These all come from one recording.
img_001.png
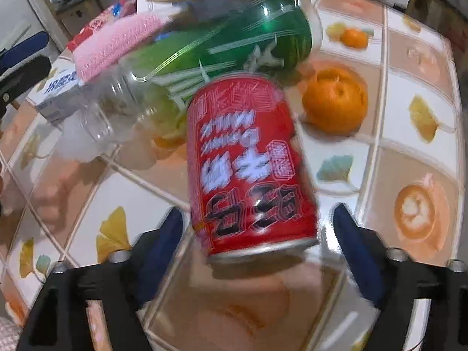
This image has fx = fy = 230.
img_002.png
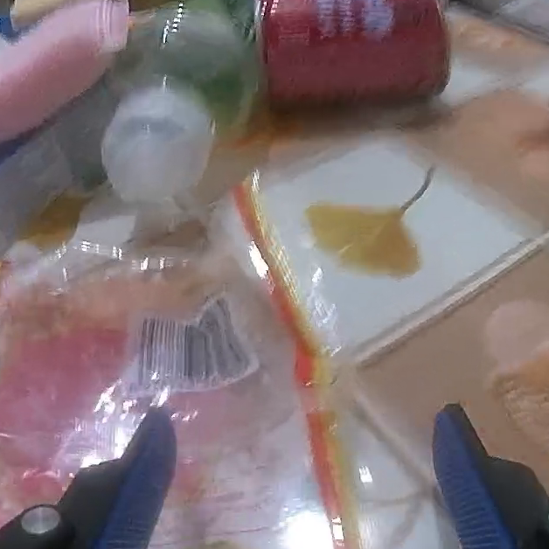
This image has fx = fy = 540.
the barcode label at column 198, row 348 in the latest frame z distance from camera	172 millimeters
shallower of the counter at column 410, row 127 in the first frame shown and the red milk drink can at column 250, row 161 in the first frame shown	the red milk drink can
